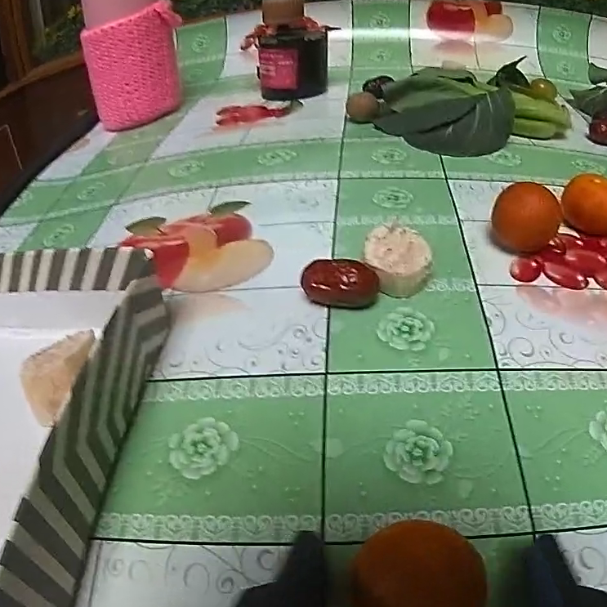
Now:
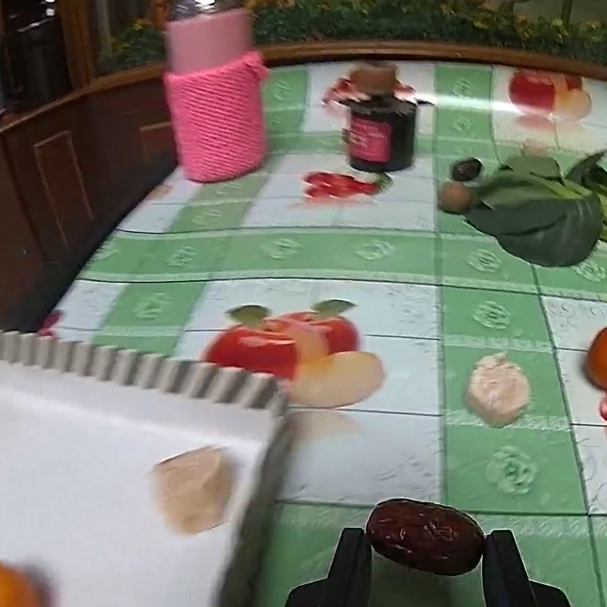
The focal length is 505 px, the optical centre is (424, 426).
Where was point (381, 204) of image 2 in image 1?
[289, 123]
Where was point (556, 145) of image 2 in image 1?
[477, 66]
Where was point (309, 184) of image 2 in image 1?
[220, 116]
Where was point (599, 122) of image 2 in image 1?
[521, 43]
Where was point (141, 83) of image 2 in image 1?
[75, 68]
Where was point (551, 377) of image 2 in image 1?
[454, 244]
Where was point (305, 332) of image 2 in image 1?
[198, 231]
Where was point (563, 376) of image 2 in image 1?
[468, 243]
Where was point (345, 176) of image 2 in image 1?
[256, 106]
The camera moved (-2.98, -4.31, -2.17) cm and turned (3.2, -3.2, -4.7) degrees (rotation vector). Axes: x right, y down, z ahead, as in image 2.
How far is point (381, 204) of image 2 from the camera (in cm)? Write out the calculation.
In image 1: (289, 123)
Lens distortion: too large to triangulate
Depth by eye ≈ 33.8 cm
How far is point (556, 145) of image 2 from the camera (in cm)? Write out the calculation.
In image 1: (477, 66)
Lens distortion: too large to triangulate
Depth by eye ≈ 44.7 cm
